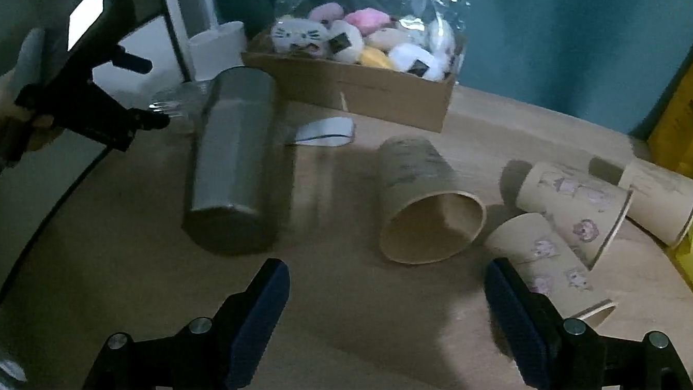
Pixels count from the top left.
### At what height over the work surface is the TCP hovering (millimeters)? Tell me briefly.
The fingertips are 88 mm off the work surface.

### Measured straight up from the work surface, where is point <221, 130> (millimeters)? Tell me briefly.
Point <221, 130> is 78 mm above the work surface.

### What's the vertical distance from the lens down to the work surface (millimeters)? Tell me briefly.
The lens's height over the work surface is 206 mm.

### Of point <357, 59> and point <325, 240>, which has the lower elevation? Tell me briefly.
The one that's lower is point <325, 240>.

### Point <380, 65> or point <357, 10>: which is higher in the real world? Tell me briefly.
Of point <380, 65> and point <357, 10>, point <357, 10> is higher.

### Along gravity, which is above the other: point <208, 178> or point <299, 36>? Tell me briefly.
Of point <208, 178> and point <299, 36>, point <299, 36> is higher.

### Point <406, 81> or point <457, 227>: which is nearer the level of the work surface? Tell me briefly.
Of point <406, 81> and point <457, 227>, point <457, 227> is lower.

